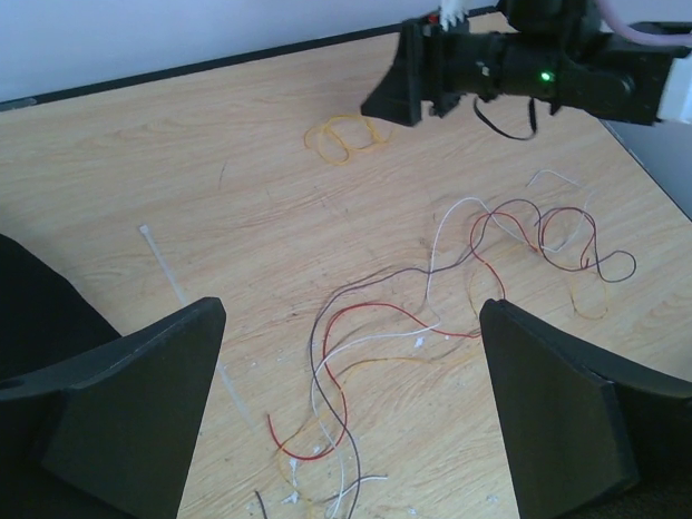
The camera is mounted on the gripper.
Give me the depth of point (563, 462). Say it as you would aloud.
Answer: nine centimetres
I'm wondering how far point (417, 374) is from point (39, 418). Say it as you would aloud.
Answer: forty-four centimetres
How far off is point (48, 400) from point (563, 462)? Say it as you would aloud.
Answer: ten centimetres
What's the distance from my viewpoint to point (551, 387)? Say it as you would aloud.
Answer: ten centimetres
